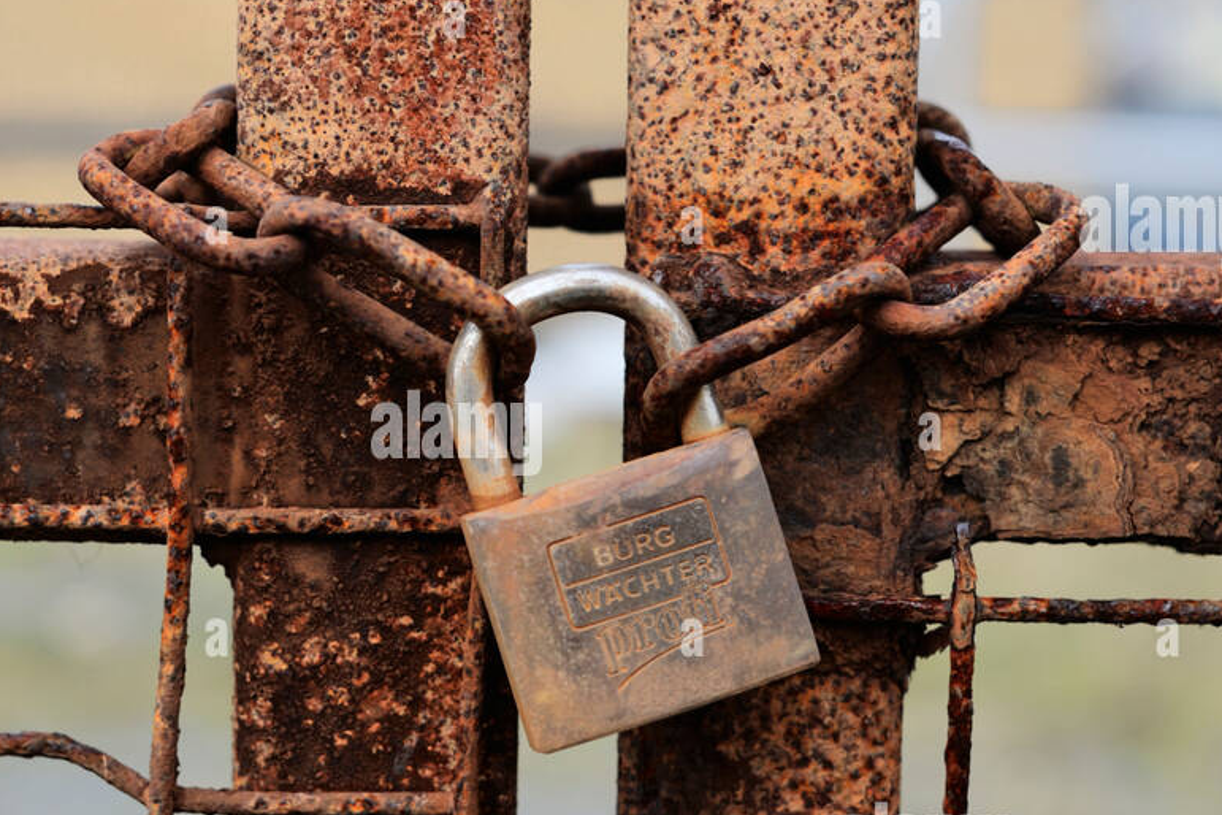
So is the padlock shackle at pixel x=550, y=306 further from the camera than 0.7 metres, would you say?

No.

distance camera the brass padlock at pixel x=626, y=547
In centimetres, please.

42.3

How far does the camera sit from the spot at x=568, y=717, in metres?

0.421

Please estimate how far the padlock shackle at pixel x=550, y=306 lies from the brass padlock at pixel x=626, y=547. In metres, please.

0.044

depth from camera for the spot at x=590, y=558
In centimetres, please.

42.2

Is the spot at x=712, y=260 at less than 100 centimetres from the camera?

Yes.

